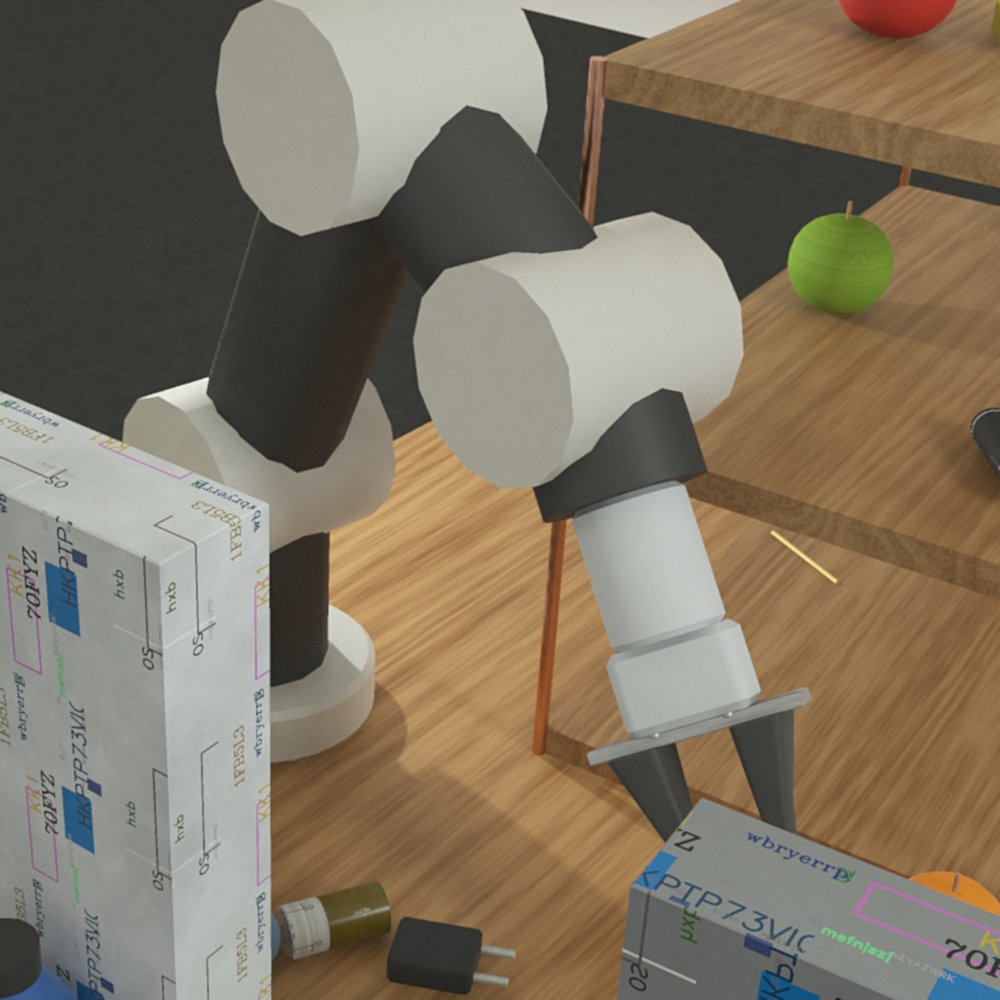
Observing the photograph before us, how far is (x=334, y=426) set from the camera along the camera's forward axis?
90.1 cm

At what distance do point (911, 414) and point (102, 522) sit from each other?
1.620 ft

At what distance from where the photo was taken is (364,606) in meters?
1.125

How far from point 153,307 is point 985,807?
114.75 inches

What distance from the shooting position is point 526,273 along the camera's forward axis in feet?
2.401

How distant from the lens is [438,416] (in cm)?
79.1

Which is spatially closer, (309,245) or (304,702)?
(309,245)

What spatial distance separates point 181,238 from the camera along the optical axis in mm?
3992

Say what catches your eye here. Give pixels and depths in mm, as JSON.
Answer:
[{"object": "battery", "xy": [333, 920], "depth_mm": 842}]

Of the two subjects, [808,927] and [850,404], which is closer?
[808,927]

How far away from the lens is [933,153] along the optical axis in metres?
0.748

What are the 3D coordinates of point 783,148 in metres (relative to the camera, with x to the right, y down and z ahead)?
(0.774, -0.960, 4.845)

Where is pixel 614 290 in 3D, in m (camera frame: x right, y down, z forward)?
(0.048, -0.088, 0.744)

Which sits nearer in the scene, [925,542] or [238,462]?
[925,542]

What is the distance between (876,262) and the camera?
1025mm

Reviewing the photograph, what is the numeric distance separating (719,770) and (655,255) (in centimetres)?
32.7

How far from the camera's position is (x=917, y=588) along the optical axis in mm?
1151

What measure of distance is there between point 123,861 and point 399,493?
0.620 m
